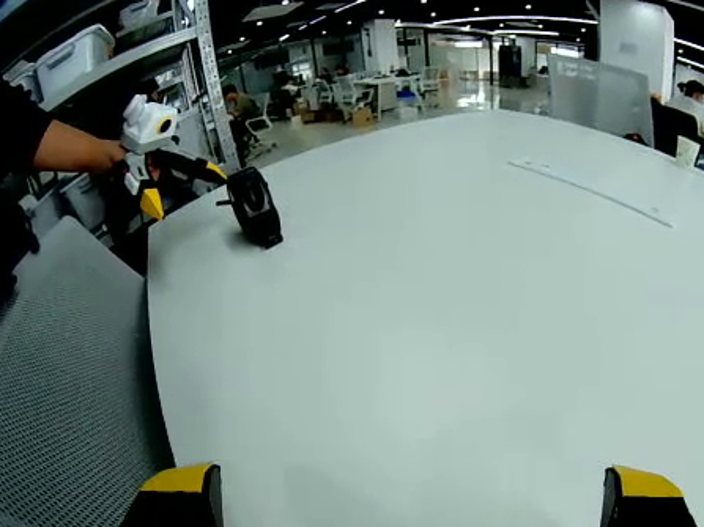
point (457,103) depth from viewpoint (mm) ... 4184
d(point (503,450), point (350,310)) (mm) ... 157
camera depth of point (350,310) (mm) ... 264
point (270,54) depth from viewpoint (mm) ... 4955
